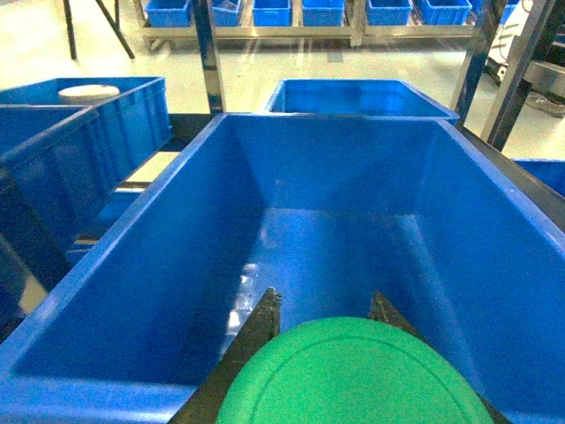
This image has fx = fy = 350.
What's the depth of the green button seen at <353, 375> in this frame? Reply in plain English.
The green button seen at <353, 375> sits about 6 centimetres away.
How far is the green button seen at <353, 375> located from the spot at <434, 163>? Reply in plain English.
About 52 centimetres.
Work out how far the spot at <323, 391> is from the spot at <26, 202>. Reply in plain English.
Estimated: 51 centimetres.
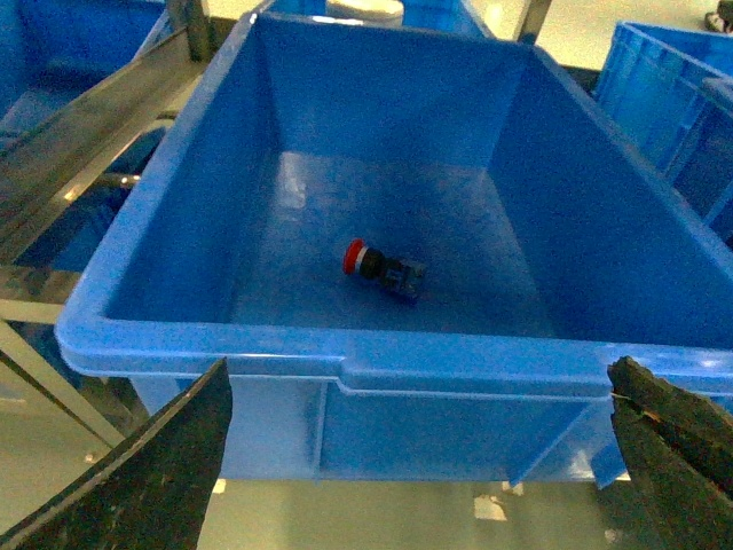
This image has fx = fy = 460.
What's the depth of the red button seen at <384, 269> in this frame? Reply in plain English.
The red button seen at <384, 269> sits about 45 centimetres away.
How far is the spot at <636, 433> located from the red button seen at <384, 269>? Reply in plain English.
About 36 centimetres.
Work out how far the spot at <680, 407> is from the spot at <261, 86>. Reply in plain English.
Estimated: 55 centimetres.
